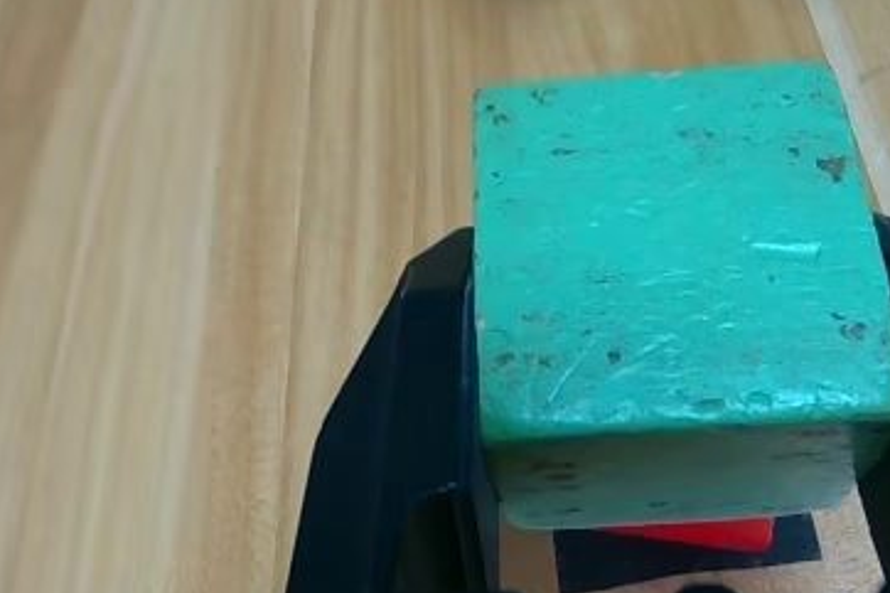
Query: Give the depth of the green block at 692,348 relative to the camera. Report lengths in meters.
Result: About 0.096 m from the camera.
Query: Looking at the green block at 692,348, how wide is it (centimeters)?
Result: Around 4.2 cm across.
